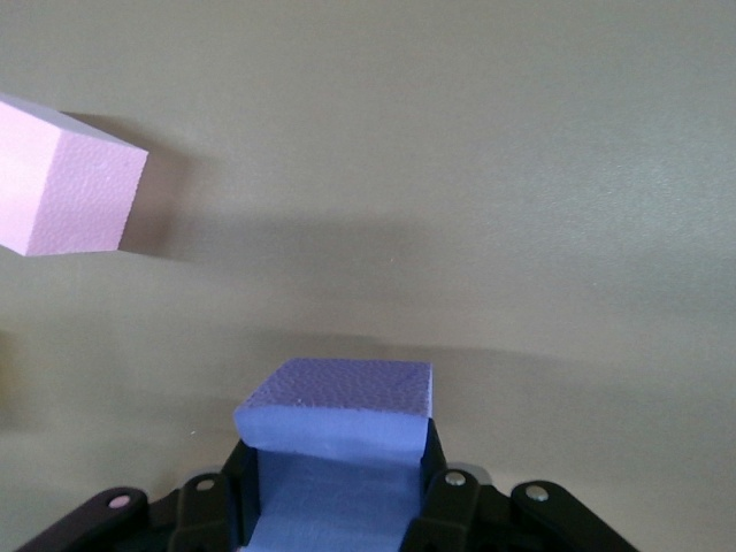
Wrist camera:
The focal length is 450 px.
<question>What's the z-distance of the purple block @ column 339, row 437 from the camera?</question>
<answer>13.0 centimetres, roughly.</answer>
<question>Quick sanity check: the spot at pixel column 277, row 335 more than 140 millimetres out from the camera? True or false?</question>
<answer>true</answer>
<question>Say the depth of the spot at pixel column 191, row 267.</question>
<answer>Its depth is about 25.1 centimetres.</answer>
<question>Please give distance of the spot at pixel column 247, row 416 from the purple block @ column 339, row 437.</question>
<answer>They're about 2.8 centimetres apart.</answer>
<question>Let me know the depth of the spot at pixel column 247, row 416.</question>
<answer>Roughly 13.2 centimetres from the viewpoint.</answer>
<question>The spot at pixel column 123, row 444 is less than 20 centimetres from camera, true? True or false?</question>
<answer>false</answer>
